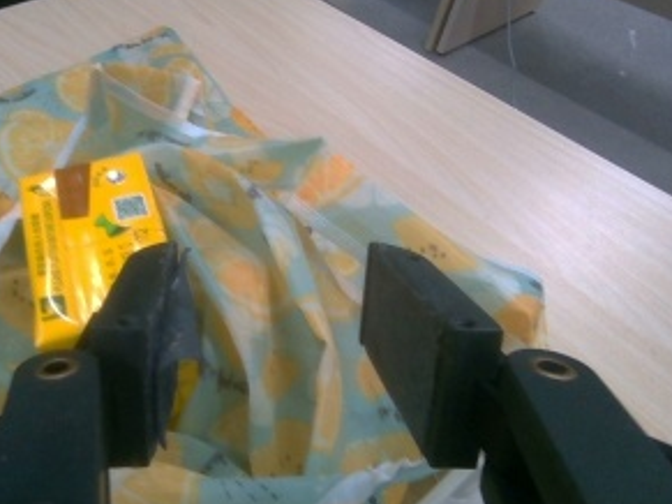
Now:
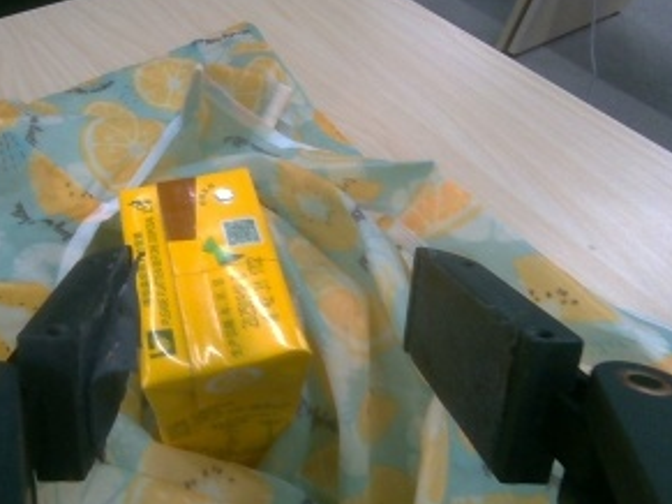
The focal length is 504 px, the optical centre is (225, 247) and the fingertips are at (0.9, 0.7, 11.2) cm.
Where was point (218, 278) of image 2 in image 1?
[107, 248]
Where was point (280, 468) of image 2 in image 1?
[192, 427]
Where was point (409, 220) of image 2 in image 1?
[304, 194]
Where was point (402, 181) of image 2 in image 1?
[299, 159]
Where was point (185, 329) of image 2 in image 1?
[76, 293]
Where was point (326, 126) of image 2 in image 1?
[243, 121]
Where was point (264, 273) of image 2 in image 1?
[150, 242]
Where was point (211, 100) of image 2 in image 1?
[115, 97]
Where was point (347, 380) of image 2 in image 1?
[250, 341]
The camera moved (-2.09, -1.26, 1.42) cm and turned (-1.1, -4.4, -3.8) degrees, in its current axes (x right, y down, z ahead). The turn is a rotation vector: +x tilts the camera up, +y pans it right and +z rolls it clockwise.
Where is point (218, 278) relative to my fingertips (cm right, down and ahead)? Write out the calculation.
Same point in image 1: (107, 248)
Lens distortion: small
Corrected for the turn = (107, 248) rotated by (1.1, 4.4, 3.8) degrees = (148, 232)
Shift in x = 148 - 218 = -70 px
Pixels from centre = 148 - 225 = -77 px
Depth = (focal length × move right - pixels from centre × move ahead) / shift = (504 × (-2.09) - (-77) × 1.42) / (-70) = (-1053.36 - (-109.34)) / (-70) = -944.02 / (-70) = 13.5 cm
Right of the camera = (x - centre x) × depth / focal length = (218 - 225) × 13.5 / 504 = -0.2 cm
Down from the camera = (y - centre y) × depth / focal length = (278 - 247) × 13.5 / 504 = 0.8 cm
From the fingertips = (right, down, depth) - fingertips = (-0.2, 0.8, 13.5) - (0.9, 0.7, 11.2) = (-1.1, 0.1, 2.3) cm
Between the fingers? no
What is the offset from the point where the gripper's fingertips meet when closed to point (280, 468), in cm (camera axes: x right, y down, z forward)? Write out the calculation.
Same point in image 1: (192, 427)
Lens distortion: small
Corrected for the turn = (192, 427) rotated by (1.1, 4.4, 3.8) degrees = (219, 414)
Shift in x = 219 - 280 = -61 px
Pixels from centre = 219 - 225 = -6 px
Depth = (focal length × move right - pixels from centre × move ahead) / shift = (504 × (-2.09) - (-6) × 1.42) / (-61) = (-1053.36 - (-8.52)) / (-61) = -1044.84 / (-61) = 17.1 cm
Right of the camera = (x - centre x) × depth / focal length = (280 - 225) × 17.1 / 504 = 1.9 cm
Down from the camera = (y - centre y) × depth / focal length = (468 - 247) × 17.1 / 504 = 7.5 cm
From the fingertips = (right, down, depth) - fingertips = (1.9, 7.5, 17.1) - (0.9, 0.7, 11.2) = (1.0, 6.8, 5.9) cm
Between the fingers? no
